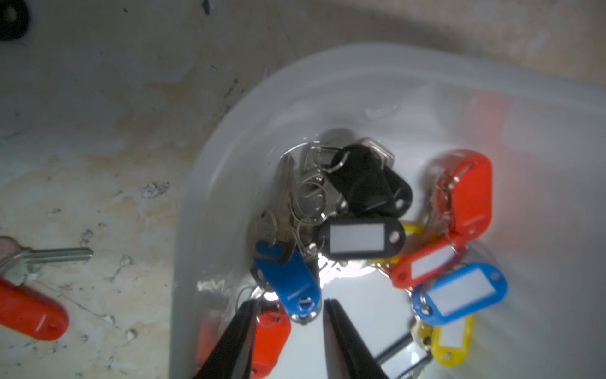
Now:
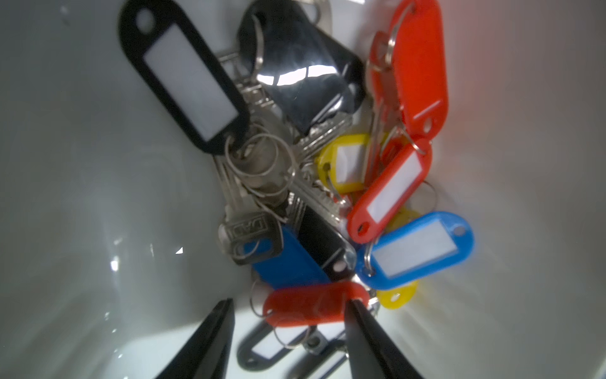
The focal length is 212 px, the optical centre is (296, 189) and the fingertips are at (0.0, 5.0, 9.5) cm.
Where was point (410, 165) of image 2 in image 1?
[447, 251]
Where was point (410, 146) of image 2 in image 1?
[448, 238]
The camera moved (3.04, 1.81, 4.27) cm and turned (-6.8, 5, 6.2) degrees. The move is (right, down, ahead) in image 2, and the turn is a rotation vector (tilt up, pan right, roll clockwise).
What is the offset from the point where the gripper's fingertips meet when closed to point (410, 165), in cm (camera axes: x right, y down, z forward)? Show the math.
In image 1: (447, 251)
Lens distortion: small, but non-square pixels can throw off triangulation
Depth by eye ≈ 8.4 cm
Right of the camera = (x - centre x) × depth / focal length = (410 - 296) × 8.4 / 212 = 4.5 cm
Down from the camera = (y - centre y) × depth / focal length = (165 - 189) × 8.4 / 212 = -1.0 cm
From the fingertips = (right, down, depth) - fingertips = (4.5, -1.0, 8.4) - (0.0, 5.0, 9.5) = (4.5, -6.0, -1.1) cm
Is that point where the fingertips would close? no
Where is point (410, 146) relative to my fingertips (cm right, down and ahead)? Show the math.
In image 1: (448, 238)
Lens distortion: small, but non-square pixels can throw off triangulation
Depth by eye ≈ 8.2 cm
Right of the camera = (x - centre x) × depth / focal length = (410 - 296) × 8.2 / 212 = 4.4 cm
Down from the camera = (y - centre y) × depth / focal length = (146 - 189) × 8.2 / 212 = -1.7 cm
From the fingertips = (right, down, depth) - fingertips = (4.4, -1.7, 8.2) - (0.0, 5.0, 9.5) = (4.4, -6.7, -1.3) cm
Is that point where the fingertips would close? no
